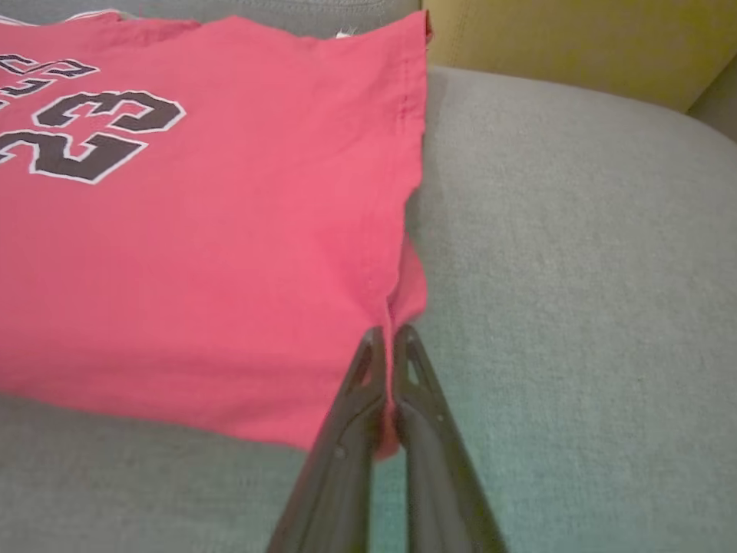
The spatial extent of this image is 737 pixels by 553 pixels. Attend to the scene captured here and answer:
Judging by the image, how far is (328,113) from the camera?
0.23 meters

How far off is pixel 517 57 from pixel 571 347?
32.5cm

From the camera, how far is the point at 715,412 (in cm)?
16.2

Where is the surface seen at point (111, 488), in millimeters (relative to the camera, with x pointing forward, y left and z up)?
(130, 92, -76)

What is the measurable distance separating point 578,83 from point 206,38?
1.138 ft

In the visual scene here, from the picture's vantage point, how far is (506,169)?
0.759 feet

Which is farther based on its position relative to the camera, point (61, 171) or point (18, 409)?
point (61, 171)

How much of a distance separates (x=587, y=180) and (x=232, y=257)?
214mm

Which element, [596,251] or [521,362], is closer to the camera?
[521,362]

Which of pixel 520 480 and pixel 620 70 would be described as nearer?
pixel 520 480

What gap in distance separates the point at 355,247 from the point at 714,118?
0.48 meters

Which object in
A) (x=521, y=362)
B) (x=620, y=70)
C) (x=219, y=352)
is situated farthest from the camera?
(x=620, y=70)

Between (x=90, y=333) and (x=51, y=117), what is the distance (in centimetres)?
15.0

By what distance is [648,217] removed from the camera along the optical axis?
223 mm

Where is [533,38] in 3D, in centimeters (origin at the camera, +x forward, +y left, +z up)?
(36.0, -15.5, 22.3)

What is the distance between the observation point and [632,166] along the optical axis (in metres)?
0.25

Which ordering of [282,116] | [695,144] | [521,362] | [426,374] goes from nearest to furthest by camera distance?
[426,374], [521,362], [282,116], [695,144]

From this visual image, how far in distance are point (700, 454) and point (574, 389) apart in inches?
2.47

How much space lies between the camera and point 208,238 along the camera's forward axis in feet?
0.55

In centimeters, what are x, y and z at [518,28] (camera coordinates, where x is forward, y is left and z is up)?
(35.6, -13.9, 22.9)

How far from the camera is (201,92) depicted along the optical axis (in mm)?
241

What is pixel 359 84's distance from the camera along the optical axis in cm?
24.0

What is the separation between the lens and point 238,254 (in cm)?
16.4
